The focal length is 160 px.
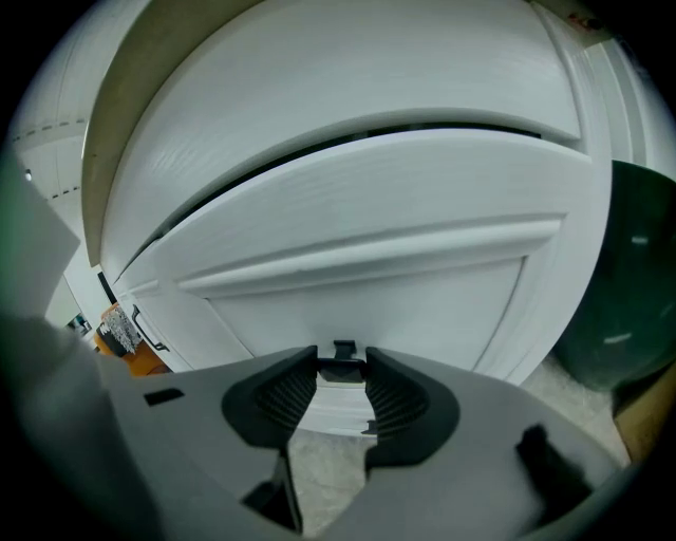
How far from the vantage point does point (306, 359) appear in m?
0.10

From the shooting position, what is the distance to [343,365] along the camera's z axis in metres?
0.10

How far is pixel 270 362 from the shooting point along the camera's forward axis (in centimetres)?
7.6
